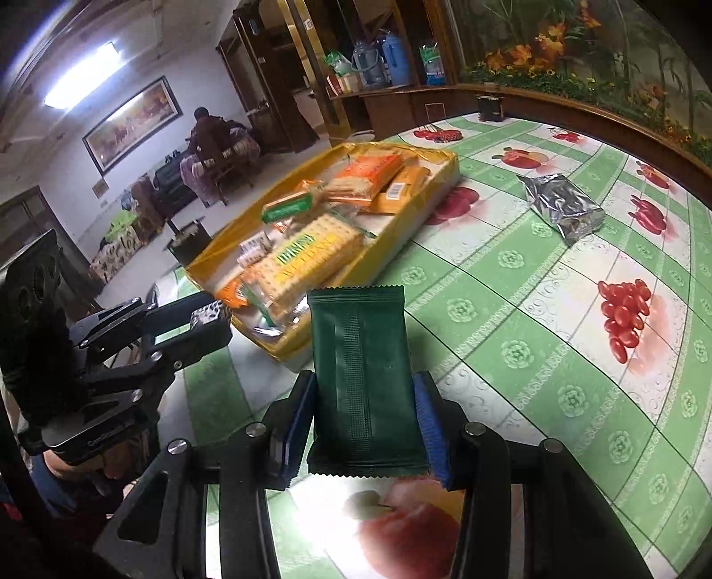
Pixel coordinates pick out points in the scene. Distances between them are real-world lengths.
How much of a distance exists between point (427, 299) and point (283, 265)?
111 millimetres

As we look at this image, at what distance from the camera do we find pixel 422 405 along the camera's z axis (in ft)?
0.318

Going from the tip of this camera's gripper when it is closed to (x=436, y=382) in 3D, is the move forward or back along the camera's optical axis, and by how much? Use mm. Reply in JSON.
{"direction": "forward", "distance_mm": 29}

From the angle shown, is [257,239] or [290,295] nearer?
[290,295]

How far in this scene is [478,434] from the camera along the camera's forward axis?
7.2 centimetres

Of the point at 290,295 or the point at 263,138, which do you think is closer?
the point at 290,295

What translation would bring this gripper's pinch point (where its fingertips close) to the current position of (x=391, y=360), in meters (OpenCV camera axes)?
(0.012, -0.012, -0.008)

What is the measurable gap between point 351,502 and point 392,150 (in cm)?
37.6

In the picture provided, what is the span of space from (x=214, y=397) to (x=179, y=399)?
4.7cm

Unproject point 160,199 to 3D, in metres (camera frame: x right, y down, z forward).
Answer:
(-3.179, -1.679, 3.187)

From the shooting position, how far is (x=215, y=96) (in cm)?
307.3

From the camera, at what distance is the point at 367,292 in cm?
14.1

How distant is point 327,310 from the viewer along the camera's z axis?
135mm

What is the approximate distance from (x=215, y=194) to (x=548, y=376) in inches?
141.02

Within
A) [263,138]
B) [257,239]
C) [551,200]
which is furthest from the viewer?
[263,138]

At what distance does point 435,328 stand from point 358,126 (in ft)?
7.219

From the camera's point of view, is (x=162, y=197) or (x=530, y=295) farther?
(x=162, y=197)

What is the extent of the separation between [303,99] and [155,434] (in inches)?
179.14

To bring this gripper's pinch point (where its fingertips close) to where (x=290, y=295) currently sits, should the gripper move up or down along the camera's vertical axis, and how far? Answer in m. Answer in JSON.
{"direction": "up", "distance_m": 0.044}

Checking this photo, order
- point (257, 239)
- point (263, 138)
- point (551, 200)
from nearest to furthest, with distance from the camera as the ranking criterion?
point (551, 200) → point (257, 239) → point (263, 138)

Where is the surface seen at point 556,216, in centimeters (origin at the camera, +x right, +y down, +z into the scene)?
(17.6, -8.2, 19.4)

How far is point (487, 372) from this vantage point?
0.151 meters

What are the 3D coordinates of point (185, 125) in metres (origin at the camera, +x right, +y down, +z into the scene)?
(-2.956, -3.002, 3.074)

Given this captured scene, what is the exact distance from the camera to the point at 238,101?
11.046ft

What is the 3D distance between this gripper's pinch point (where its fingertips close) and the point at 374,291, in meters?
0.046

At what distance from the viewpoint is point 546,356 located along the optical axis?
0.144 meters

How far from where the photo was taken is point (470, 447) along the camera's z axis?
0.228ft
